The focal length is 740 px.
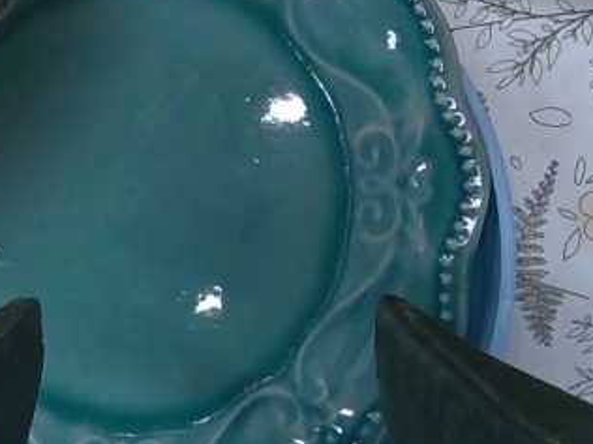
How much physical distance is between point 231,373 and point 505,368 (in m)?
0.114

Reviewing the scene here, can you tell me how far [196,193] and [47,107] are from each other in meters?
0.057

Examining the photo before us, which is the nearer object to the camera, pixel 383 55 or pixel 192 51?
pixel 383 55

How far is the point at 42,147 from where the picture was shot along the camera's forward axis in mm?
224

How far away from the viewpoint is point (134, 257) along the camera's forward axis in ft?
0.711

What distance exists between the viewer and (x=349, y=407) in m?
0.190

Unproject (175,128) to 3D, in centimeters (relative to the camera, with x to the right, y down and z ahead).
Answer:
(-3.6, -2.8, 21.5)

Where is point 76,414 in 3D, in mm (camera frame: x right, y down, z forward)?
(-67, 59, 219)

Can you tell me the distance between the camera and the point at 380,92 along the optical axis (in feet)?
0.626

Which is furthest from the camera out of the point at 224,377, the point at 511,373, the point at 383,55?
the point at 224,377

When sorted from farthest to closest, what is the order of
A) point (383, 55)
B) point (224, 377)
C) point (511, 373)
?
point (224, 377), point (383, 55), point (511, 373)

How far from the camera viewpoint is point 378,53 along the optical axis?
0.190 m

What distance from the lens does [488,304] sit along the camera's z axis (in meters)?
0.183

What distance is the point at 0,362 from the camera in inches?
4.57

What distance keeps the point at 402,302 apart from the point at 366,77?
0.239 ft

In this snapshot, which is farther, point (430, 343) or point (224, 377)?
point (224, 377)

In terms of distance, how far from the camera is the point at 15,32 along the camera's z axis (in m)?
0.225

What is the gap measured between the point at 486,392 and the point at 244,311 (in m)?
0.119

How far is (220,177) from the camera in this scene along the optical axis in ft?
0.694

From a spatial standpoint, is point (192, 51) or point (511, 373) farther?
point (192, 51)

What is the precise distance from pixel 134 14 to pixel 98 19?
0.039 feet

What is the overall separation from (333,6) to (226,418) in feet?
0.380

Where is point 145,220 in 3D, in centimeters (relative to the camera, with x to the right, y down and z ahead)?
(-4.5, -0.1, 21.6)
